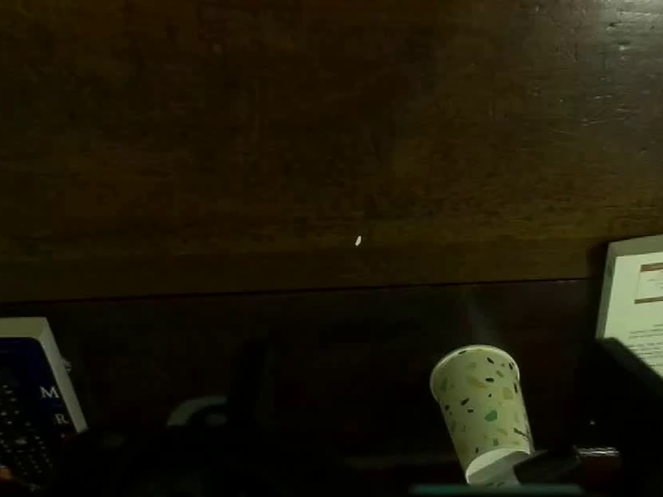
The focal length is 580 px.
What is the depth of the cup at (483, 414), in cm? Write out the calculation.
Actual span ≈ 6.8 cm
Edges: (447, 426), (523, 402)
Span in pixels = √((523 - 447)² + (426 - 402)²) = 80 px
Depth = focal length × actual span / span in pixels = 580 × 6.8 / 80 = 49.3 cm
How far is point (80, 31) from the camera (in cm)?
41.2
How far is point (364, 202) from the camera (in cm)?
47.1
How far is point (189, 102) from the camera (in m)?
0.435
